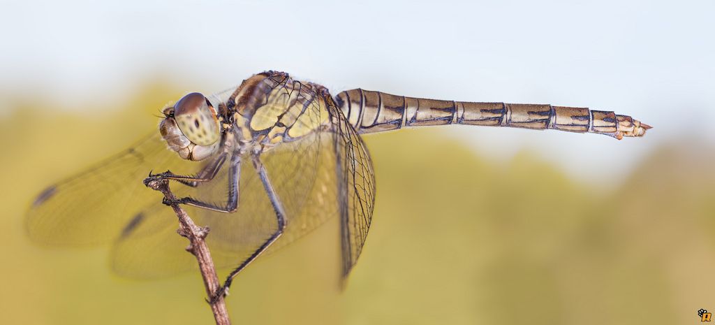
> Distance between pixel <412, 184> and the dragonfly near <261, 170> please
2.2 cm.
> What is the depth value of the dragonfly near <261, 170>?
6.5 cm.
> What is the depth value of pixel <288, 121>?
6.3 cm.
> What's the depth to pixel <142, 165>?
6.4 cm.
